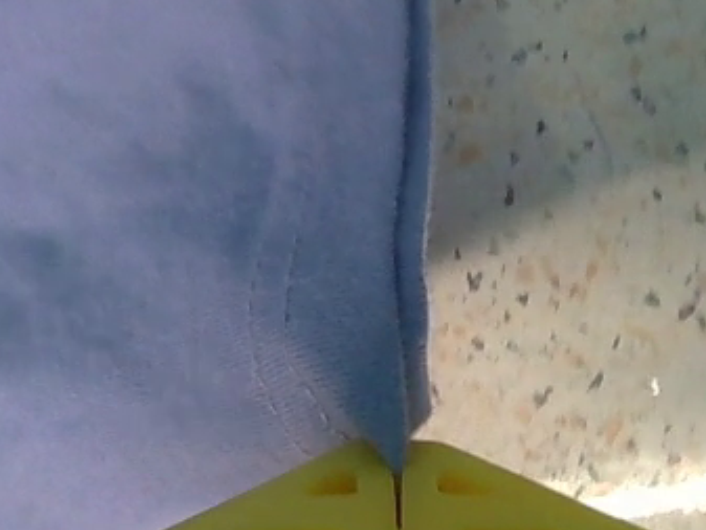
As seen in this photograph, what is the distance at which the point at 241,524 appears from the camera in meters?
0.07

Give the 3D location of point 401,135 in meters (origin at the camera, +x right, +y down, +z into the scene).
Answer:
(0.008, -0.022, 0.136)

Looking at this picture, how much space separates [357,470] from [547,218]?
0.228 feet

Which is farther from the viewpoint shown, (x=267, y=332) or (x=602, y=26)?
(x=267, y=332)

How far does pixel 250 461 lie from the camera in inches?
6.27

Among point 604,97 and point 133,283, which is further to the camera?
point 133,283

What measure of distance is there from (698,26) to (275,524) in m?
0.10

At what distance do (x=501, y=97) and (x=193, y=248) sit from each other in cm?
6.6

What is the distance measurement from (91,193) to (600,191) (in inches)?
3.93

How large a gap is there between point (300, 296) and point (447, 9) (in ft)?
0.18

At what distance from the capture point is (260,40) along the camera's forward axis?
14.5 cm

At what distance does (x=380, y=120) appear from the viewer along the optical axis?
13.7 centimetres

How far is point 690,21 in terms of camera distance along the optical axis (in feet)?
0.41

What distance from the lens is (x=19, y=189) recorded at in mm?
175

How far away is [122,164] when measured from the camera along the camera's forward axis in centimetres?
16.3

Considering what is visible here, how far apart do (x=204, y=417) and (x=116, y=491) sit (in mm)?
29

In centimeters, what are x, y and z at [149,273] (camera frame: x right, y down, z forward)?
(-4.0, 0.1, 16.6)

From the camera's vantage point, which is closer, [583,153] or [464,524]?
[464,524]

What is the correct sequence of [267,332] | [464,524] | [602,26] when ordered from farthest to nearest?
[267,332]
[602,26]
[464,524]

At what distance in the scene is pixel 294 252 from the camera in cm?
14.8

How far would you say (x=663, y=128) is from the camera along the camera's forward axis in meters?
0.13

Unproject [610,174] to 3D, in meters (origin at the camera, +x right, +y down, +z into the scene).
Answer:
(0.043, -0.015, 0.134)

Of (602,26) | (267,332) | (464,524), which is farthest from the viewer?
(267,332)
